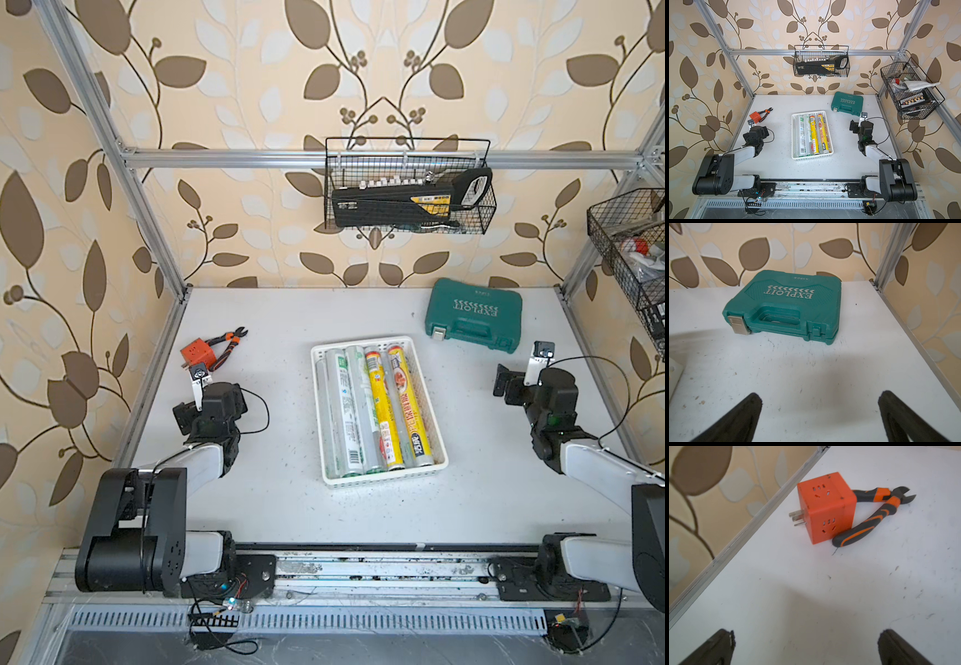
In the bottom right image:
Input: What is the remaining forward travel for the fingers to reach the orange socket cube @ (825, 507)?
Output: ~11.6 centimetres
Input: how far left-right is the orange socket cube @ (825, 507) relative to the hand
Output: right 2.3 centimetres
